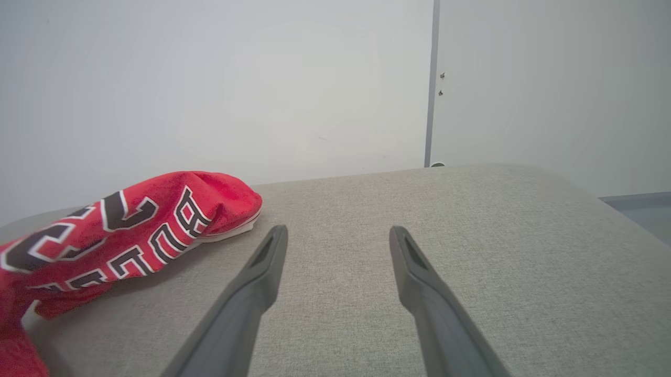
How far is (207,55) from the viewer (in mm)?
538

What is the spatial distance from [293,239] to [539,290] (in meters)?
0.23

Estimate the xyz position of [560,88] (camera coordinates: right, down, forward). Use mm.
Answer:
(554, -246, 627)

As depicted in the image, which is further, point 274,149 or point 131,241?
point 274,149

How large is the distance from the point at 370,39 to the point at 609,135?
70.1 cm

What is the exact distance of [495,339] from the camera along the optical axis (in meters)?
0.18

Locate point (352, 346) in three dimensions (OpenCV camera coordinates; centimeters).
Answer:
(1.2, 11.8, 19.2)

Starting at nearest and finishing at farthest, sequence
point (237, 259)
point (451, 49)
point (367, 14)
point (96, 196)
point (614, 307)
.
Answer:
point (614, 307)
point (237, 259)
point (367, 14)
point (451, 49)
point (96, 196)

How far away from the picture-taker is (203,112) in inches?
23.31

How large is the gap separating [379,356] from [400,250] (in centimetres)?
13.5

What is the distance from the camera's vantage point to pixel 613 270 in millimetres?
227

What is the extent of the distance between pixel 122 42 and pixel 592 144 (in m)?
1.16

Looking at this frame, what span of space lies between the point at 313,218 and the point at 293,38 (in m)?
0.40

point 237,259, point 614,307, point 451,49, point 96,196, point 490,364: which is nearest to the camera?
point 490,364

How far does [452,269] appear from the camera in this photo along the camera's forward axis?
0.793ft

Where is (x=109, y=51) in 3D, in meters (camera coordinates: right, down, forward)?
(-0.475, -0.287, 0.527)

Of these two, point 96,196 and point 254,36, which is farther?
point 96,196

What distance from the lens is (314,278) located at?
24.8 cm

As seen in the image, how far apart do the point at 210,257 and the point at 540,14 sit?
78.8 centimetres

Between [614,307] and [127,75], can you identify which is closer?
[614,307]

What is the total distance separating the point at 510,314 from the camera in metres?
0.20

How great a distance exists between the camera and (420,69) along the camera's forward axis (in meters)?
0.56

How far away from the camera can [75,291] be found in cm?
23.2
